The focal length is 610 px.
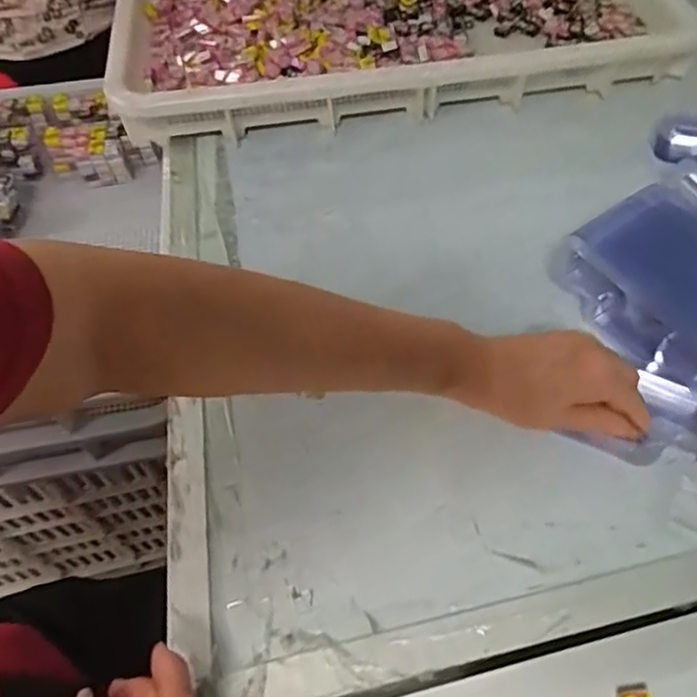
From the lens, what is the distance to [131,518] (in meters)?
0.948

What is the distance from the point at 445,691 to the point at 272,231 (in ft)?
1.267

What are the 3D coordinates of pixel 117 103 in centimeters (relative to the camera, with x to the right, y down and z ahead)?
(-21.9, -23.3, 57.7)

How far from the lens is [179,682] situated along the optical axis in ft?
1.038

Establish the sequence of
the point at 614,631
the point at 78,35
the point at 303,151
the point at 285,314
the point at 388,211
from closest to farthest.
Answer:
the point at 285,314
the point at 614,631
the point at 388,211
the point at 303,151
the point at 78,35

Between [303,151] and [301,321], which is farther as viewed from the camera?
[303,151]

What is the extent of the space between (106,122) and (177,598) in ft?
1.976

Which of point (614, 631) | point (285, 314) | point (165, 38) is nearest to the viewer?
point (285, 314)

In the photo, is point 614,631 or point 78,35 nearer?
point 614,631

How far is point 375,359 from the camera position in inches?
13.07

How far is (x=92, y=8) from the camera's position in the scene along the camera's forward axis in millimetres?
919

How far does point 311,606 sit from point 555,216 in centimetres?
39.1

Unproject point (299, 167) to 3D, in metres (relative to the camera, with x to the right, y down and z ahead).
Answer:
(-0.049, -0.184, 0.607)

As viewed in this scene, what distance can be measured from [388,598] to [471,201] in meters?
0.344

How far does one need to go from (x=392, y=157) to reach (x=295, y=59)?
165mm

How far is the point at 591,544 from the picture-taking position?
0.375 meters

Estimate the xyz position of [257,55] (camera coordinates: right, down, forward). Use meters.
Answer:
(-0.098, -0.316, 0.643)

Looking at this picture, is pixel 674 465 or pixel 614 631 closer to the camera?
pixel 614 631

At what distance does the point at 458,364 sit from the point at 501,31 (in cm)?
54.1

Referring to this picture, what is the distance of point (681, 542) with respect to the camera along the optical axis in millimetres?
374

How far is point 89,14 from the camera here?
921mm

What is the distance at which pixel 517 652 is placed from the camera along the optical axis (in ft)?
1.138

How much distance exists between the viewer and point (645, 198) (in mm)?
447
